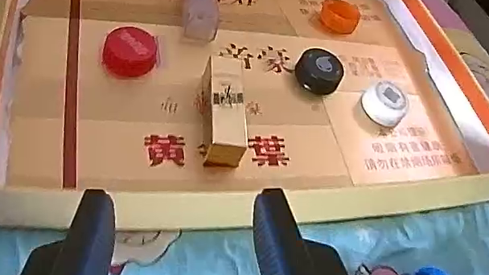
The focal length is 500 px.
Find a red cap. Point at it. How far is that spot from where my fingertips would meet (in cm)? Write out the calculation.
Where the fingertips would meet: pixel (186, 204), depth ≈ 13.1 cm
Red cap: pixel (128, 48), depth ≈ 26.9 cm
Ahead = object depth - fingertip depth = 26.9 - 13.1 = 13.8 cm
Right of the fingertips ≈ -3.2 cm
Down from the fingertips ≈ -4.9 cm
Total distance = √(ahead² + right² + down²) = √(13.8² + (-3.2)² + (-4.9)²) = 15.0 cm
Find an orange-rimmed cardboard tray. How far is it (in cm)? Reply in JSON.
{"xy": [65, 129], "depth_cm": 24.0}
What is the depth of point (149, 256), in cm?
19.7
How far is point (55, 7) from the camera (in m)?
0.303
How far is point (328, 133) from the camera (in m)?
0.276
